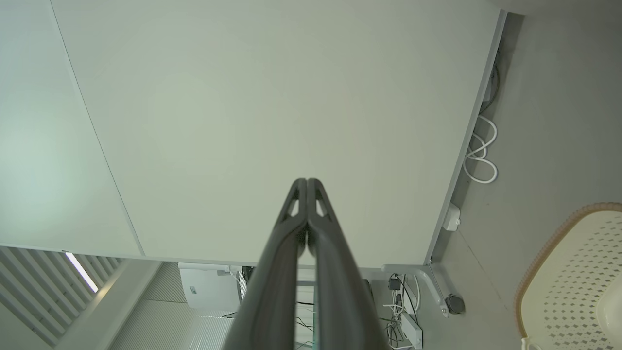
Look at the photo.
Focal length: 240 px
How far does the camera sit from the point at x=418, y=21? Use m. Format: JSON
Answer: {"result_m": 0.577}
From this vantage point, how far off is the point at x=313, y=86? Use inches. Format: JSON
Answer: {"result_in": 26.0}
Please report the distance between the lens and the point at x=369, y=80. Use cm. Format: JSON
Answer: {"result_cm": 64.6}
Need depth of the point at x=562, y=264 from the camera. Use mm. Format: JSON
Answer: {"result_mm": 363}
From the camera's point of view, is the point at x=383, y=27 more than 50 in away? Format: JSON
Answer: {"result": false}
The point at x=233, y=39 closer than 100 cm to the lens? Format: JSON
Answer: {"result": true}
